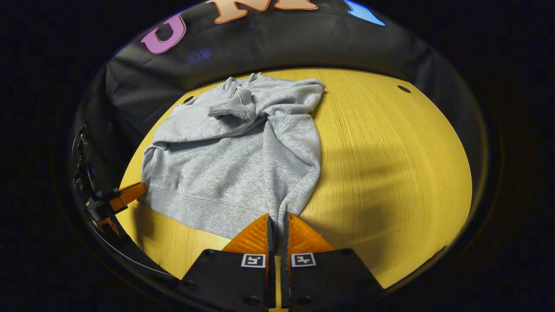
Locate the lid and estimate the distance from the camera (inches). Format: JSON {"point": null, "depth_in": null}
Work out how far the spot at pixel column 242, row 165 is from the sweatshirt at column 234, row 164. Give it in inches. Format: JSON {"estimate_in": 0.4}
